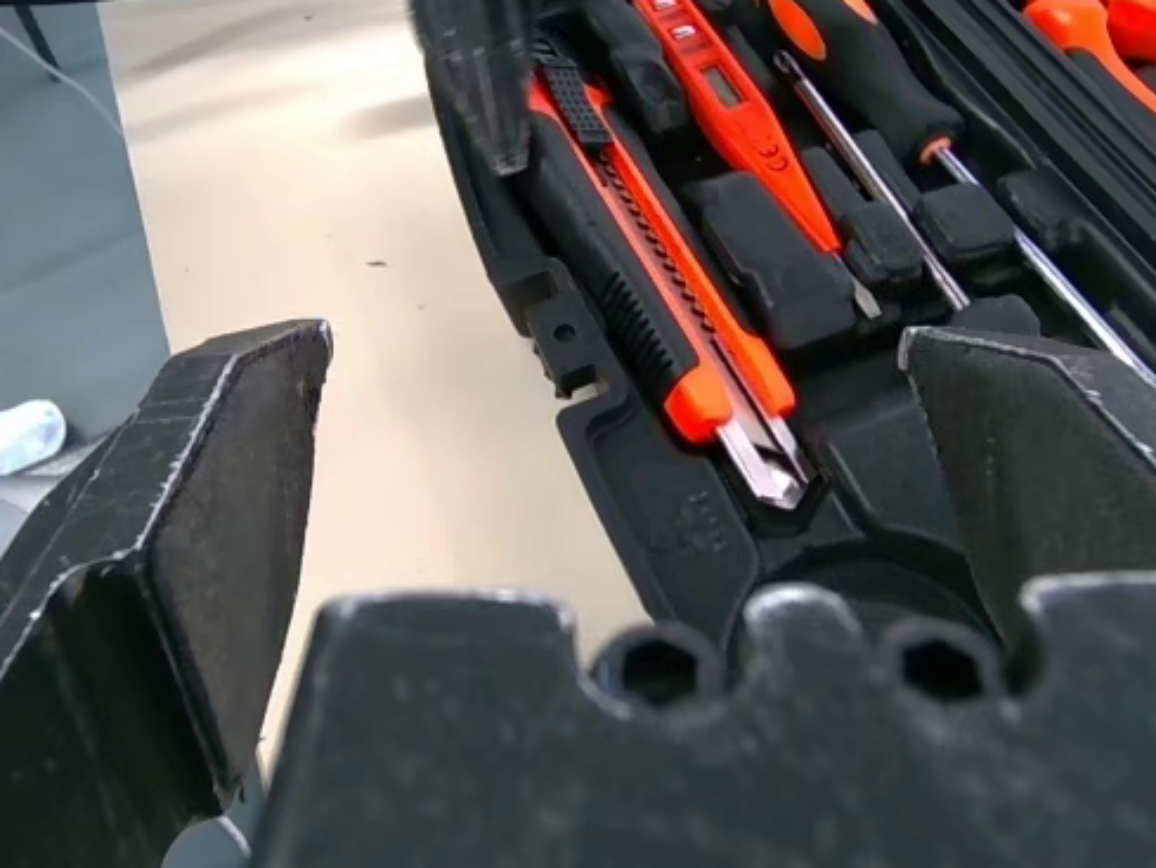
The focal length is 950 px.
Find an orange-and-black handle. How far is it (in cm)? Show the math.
Location: (852, 24)
Edge pixels: (824, 82), (886, 32)
Span in pixels = √((886 - 824)² + (82 - 32)²) = 80 px
Physical span ≈ 2.1 cm
Depth = focal length × physical span / span in pixels = 950 × 2.1 / 80 = 24.9 cm
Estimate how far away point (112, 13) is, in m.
0.327
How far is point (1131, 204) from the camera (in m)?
0.215
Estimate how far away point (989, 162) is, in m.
0.239
